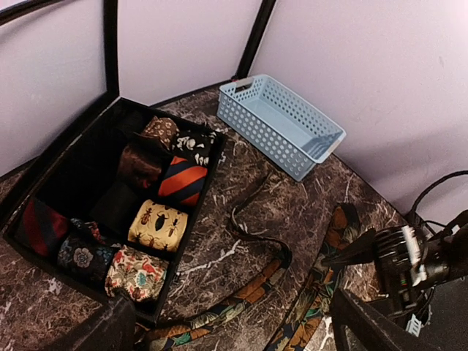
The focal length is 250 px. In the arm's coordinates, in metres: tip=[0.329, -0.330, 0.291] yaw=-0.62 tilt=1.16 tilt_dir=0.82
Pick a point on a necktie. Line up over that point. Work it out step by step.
Necktie: at (180, 188)
Where the gripper would land: (178, 341)
Error right in the image ~ -0.020 m
Error up in the image ~ 0.218 m
Image right, in the arm's axes = (cos(yaw), sin(yaw)) = (cos(-0.62), sin(-0.62)) = (0.814, -0.581)
Image up, in the arm's axes = (-sin(yaw), cos(yaw)) = (0.581, 0.814)
Move = error right * image right + error up * image up = -0.020 * (0.814, -0.581) + 0.218 * (0.581, 0.814) = (0.110, 0.189) m
Goal = tip + move = (0.329, -0.330) + (0.110, 0.189) = (0.439, -0.141) m
Distance to move = sqrt(0.110**2 + 0.189**2) = 0.219 m
Lined up already (within 0.02 m)? 0.219 >= 0.02, so no
